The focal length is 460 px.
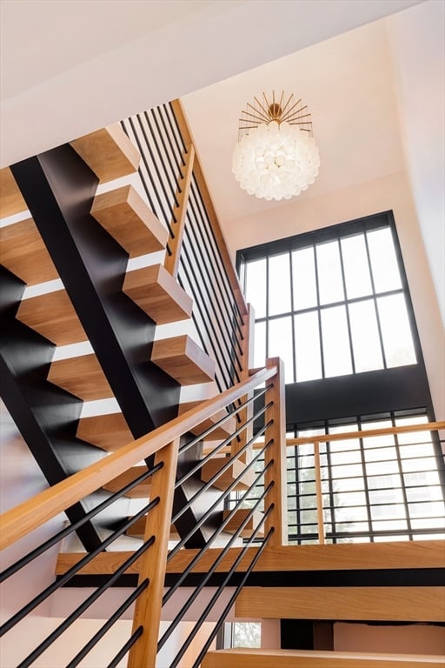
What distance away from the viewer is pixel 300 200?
6711 millimetres

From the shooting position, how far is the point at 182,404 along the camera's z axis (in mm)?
2258

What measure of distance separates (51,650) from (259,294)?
4.86 meters

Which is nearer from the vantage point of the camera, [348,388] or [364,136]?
[348,388]

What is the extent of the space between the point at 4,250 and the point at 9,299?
0.22 meters

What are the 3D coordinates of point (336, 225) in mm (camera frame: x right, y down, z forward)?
(1590, -1505, 6359)

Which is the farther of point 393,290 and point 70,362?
point 393,290

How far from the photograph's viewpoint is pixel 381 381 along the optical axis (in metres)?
4.92

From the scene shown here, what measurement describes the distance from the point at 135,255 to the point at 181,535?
134 cm

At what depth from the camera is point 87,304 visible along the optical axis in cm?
178

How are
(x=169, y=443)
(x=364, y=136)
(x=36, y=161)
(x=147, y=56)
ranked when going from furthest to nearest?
(x=364, y=136), (x=36, y=161), (x=169, y=443), (x=147, y=56)

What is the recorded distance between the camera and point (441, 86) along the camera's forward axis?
8.59ft

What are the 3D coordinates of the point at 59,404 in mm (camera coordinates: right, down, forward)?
(-773, 332, 2170)

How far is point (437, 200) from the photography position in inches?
136

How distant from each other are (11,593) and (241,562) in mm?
1205

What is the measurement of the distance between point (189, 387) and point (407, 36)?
3.30m

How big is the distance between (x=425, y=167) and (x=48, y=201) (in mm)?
3281

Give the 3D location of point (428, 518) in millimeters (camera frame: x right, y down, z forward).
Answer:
(1745, 1561, 3865)

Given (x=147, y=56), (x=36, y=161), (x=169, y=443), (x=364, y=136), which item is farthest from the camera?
(x=364, y=136)

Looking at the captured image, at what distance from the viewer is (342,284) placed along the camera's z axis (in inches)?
234

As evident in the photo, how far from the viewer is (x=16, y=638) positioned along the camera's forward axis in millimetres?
2172

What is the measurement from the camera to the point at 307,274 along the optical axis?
6281 millimetres

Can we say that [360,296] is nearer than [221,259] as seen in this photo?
No
